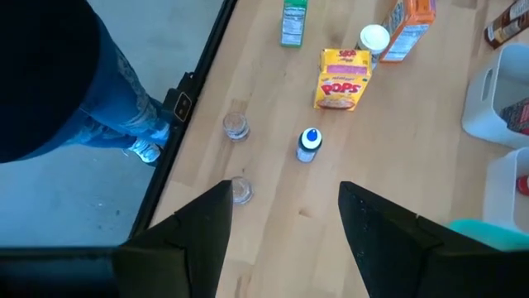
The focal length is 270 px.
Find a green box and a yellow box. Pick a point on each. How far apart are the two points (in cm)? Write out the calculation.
Green box: at (289, 27), depth ≈ 47.5 cm
Yellow box: at (344, 78), depth ≈ 38.8 cm
Offset across the image ≈ 13.2 cm
Depth offset = 47.5 - 38.8 = 8.7 cm
Straight-line distance = √(offset across the image² + depth offset²) = √(13.2² + 8.7²) = 15.8 cm
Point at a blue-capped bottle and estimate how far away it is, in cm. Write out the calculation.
Pixel: (309, 141)
Opposite edges: (298, 141), (319, 148)
Span in the image = √((319 - 298)² + (148 - 141)²) = 22 px
Actual span ≈ 3.2 cm
Depth = focal length × actual span / span in the image = 270 × 3.2 / 22 = 39.3 cm
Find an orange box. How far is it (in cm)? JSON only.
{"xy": [410, 17], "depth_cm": 39.8}
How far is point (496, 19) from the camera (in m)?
0.492
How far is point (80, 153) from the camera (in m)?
1.386
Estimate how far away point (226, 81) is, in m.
0.521
